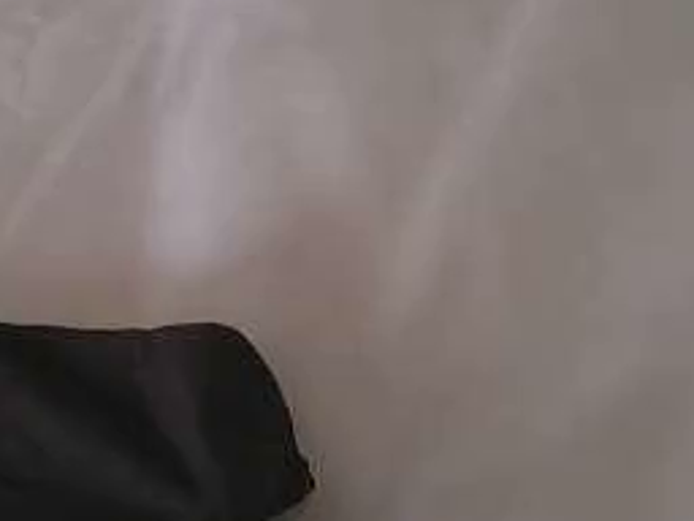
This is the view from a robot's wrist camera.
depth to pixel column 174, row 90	33.2 centimeters
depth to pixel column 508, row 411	20.8 centimeters
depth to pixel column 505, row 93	26.8 centimeters
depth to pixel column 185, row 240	27.9 centimeters
